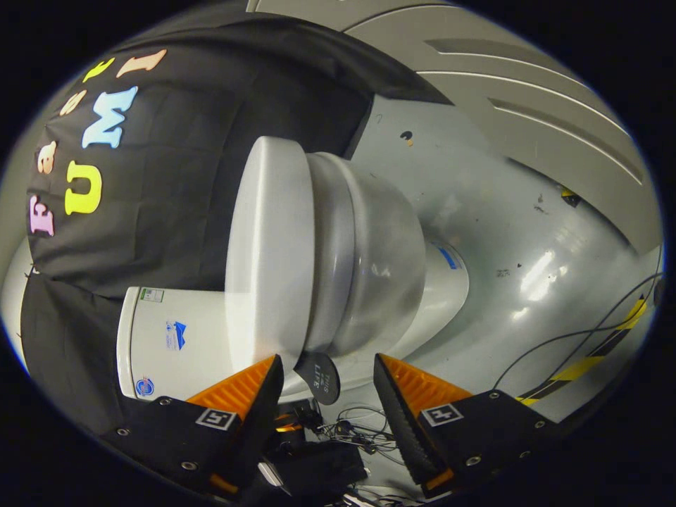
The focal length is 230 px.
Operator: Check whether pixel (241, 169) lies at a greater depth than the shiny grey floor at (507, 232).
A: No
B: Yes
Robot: B
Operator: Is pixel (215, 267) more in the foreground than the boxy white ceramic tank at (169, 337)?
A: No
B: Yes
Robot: A
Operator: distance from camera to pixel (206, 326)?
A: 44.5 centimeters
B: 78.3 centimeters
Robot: A
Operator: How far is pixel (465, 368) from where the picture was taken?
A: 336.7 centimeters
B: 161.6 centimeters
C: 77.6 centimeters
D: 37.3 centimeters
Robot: D
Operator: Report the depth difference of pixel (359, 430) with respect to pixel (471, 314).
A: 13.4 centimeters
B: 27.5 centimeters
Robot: A
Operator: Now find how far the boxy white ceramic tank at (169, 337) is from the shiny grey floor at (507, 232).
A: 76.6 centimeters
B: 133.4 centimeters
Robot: A
